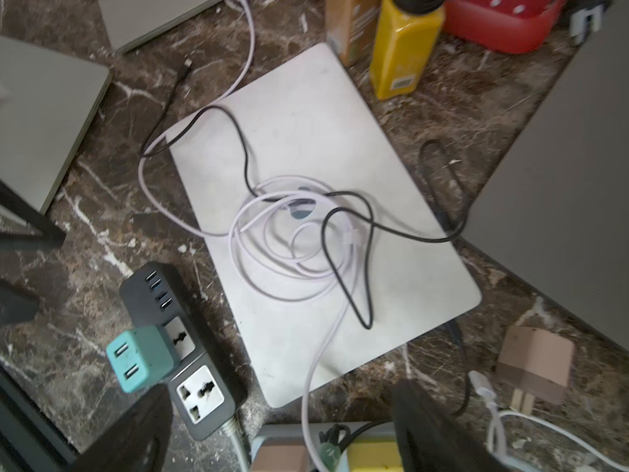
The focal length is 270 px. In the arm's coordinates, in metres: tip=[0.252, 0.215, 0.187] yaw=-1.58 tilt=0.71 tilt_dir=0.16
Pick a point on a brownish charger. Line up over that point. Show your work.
Brownish charger: pixel (535, 365)
Spot straight below the gripper: (309, 343)
Offset right in the picture ≈ 0.168 m
Offset up in the picture ≈ -0.006 m
Picture right, in the arm's axes = (cos(yaw), sin(yaw)) = (cos(-1.58), sin(-1.58)) = (-0.009, -1.000)
Picture up, in the arm's axes = (-sin(yaw), cos(yaw)) = (1.000, -0.009)
Move = offset right × picture right + offset up × picture up = 0.168 × (-0.009, -1.000) + (-0.006) × (1.000, -0.009) = (-0.008, -0.168) m
Target = tip + move = (0.252, 0.215) + (-0.008, -0.168) = (0.244, 0.047) m
Length of the move = √((-0.008)² + (-0.168)²) = 0.168 m
Lined up before the move (within 0.02 m)? 0.168 ≥ 0.02, so no
